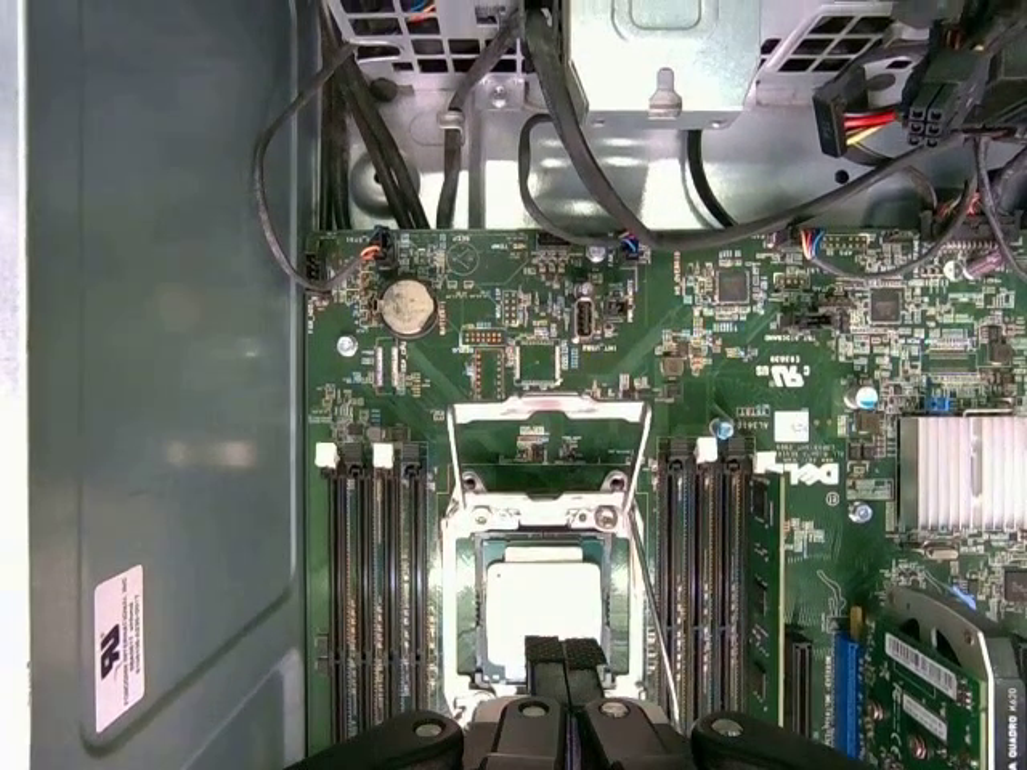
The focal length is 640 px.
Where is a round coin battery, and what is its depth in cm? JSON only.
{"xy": [409, 307], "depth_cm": 23.6}
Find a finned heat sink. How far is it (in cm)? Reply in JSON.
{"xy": [963, 472], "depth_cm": 22.9}
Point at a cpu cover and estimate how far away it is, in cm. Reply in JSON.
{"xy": [591, 409], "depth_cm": 23.8}
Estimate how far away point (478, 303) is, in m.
0.241
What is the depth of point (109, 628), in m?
0.129
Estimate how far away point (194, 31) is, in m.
0.163
